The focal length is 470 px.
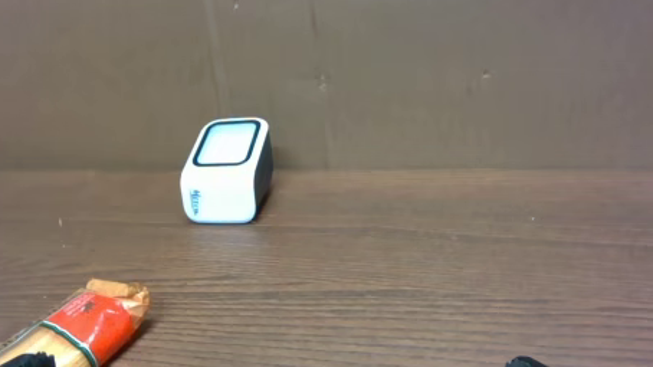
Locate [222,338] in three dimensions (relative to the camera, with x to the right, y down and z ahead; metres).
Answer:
(-0.083, 0.123, 0.357)

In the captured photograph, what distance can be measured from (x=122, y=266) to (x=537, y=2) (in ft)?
1.700

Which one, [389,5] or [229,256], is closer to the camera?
[229,256]

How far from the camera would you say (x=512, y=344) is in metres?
0.335

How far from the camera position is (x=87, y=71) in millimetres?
688

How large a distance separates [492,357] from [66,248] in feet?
1.495

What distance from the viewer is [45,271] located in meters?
0.466

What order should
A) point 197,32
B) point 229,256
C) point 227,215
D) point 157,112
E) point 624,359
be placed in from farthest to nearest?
point 157,112, point 197,32, point 227,215, point 229,256, point 624,359

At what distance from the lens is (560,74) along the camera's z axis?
55.3 centimetres

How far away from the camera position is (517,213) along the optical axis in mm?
504

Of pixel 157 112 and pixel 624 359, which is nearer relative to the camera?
pixel 624 359

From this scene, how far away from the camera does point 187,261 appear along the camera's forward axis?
18.38 inches

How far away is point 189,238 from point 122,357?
0.597 ft

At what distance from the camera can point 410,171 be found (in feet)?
2.047

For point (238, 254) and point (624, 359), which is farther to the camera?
point (238, 254)

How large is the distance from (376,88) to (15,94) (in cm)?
60.2

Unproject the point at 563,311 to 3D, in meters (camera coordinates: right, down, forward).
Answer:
(0.176, 0.096, 0.364)

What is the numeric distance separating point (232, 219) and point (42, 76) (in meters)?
0.450

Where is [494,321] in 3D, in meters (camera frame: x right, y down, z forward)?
(0.124, 0.104, 0.358)

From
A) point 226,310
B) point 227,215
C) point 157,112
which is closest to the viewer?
point 226,310

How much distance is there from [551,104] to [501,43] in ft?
0.300

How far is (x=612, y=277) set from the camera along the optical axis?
399mm

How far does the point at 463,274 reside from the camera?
41.5cm
